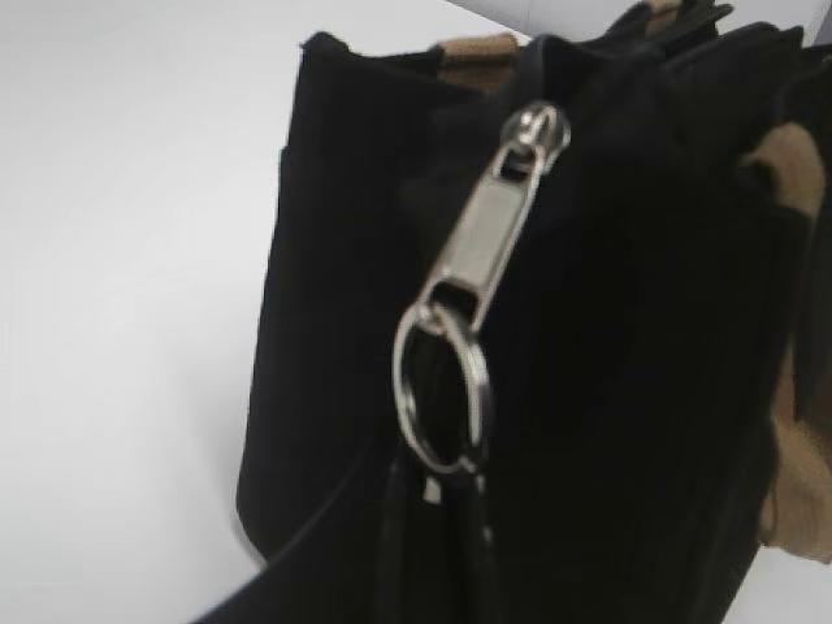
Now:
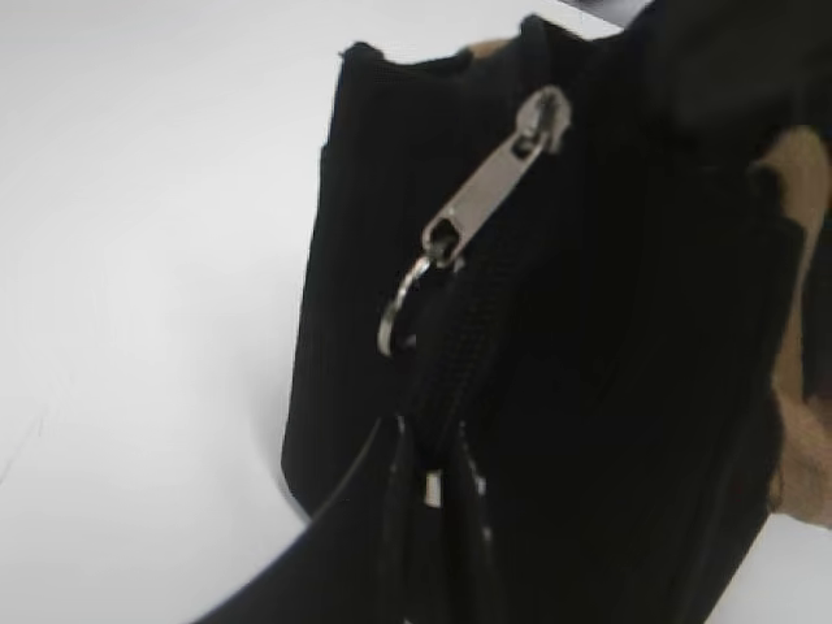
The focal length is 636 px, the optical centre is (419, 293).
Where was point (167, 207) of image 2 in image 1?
[115, 229]
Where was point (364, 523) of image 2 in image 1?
on the gripper
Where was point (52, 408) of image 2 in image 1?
out of view
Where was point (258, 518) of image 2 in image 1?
[206, 564]
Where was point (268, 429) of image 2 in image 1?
[220, 465]
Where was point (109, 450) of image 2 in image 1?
[40, 491]
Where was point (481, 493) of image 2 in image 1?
on the gripper
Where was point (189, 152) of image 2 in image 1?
[141, 174]
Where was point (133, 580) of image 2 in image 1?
out of view
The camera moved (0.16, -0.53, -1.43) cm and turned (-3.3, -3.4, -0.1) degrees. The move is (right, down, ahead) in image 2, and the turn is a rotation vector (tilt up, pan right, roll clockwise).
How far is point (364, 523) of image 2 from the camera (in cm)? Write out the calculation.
Match in image 1: it moves with the camera, so can't triangulate
Depth ≈ 8.0 cm
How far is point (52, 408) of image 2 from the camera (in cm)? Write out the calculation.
Match in image 1: out of view, so can't triangulate
Depth ≈ 25.7 cm
